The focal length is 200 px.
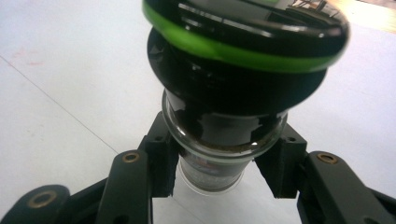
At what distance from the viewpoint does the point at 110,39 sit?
0.271 m

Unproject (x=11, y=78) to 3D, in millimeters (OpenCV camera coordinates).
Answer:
(-221, -39, 240)

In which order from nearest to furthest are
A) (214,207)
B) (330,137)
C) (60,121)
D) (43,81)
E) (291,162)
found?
(291,162) → (214,207) → (330,137) → (60,121) → (43,81)

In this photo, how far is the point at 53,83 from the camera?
0.233m

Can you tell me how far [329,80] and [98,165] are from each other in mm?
243

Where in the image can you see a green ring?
(243, 51)

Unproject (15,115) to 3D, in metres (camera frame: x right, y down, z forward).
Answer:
(-0.191, 0.004, 0.211)

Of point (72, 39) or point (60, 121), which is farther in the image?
point (72, 39)

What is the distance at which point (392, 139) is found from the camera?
174 millimetres

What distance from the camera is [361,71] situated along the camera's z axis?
21.8 centimetres

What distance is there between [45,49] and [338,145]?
13.87 inches

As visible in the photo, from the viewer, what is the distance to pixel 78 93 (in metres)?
0.223

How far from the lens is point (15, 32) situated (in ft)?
0.949

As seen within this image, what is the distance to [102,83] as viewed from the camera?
0.228 metres

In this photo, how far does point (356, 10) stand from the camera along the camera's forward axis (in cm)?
28.1

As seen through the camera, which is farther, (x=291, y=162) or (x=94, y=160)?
(x=94, y=160)

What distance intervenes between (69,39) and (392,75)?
38.9 cm

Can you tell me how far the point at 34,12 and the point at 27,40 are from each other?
70 mm
